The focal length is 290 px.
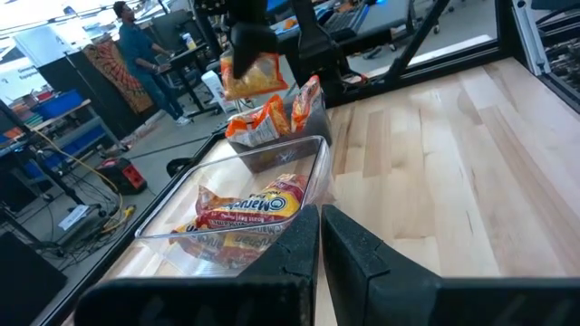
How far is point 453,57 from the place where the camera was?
61.0 cm

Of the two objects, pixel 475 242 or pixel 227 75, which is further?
pixel 227 75

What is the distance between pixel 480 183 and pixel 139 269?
20.23 inches

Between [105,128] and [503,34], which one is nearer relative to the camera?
[503,34]

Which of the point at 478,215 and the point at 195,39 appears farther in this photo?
the point at 195,39

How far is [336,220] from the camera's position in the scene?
9.0 centimetres

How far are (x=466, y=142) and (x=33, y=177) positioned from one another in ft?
15.295

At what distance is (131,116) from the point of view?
530.3 cm

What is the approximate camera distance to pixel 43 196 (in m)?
3.650

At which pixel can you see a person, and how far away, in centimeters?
(136, 45), 398.5 centimeters

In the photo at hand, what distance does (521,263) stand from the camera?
25.0 centimetres

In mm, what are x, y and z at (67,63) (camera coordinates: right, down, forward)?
(-3474, -1575, 4477)

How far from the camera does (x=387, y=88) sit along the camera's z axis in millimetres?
643

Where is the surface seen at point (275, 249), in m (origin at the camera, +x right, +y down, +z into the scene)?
(-0.004, 0.020, 0.070)

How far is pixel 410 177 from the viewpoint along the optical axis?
398mm

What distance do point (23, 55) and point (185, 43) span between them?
2.243 m

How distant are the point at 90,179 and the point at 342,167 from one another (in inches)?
156.43

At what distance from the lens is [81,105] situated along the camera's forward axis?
423.5 cm
